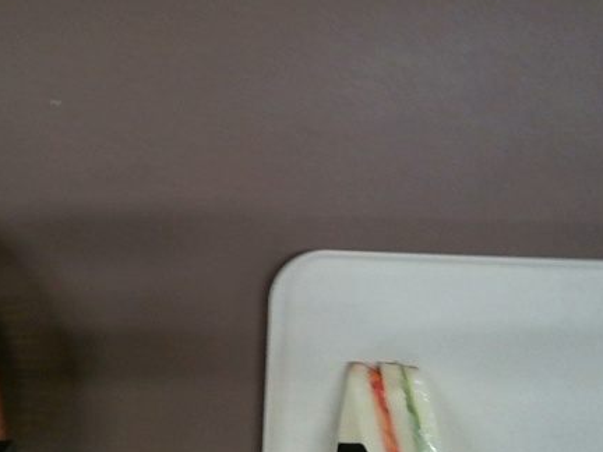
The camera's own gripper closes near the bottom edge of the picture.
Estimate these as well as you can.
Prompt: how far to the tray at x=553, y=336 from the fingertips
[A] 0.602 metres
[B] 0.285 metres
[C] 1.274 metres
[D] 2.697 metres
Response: B

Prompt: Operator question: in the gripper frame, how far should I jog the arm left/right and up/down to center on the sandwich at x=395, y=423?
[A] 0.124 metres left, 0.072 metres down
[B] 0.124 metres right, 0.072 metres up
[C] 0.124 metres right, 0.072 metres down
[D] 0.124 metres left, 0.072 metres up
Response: C

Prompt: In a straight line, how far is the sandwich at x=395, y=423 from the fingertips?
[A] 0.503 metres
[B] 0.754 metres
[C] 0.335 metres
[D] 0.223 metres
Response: D

